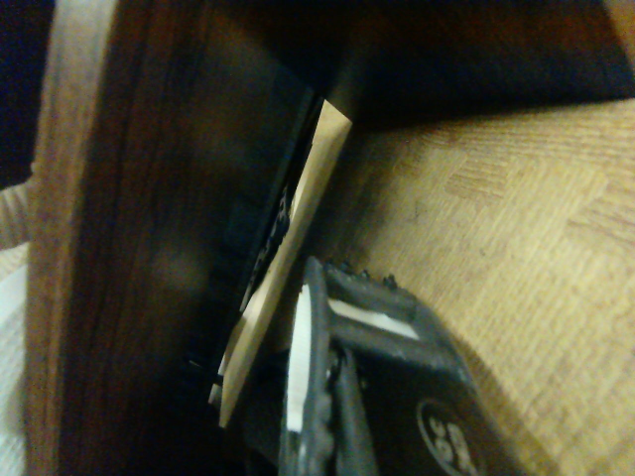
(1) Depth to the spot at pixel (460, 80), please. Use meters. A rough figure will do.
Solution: 0.12 meters
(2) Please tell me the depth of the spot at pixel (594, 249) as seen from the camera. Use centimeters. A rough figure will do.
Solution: 7 centimeters
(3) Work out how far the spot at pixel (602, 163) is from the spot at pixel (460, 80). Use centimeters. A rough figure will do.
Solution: 6 centimeters
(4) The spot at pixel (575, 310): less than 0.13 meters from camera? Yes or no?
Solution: yes
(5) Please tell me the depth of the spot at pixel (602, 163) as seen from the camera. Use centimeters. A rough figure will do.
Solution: 8 centimeters
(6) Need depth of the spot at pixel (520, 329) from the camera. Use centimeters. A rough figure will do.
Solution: 8 centimeters
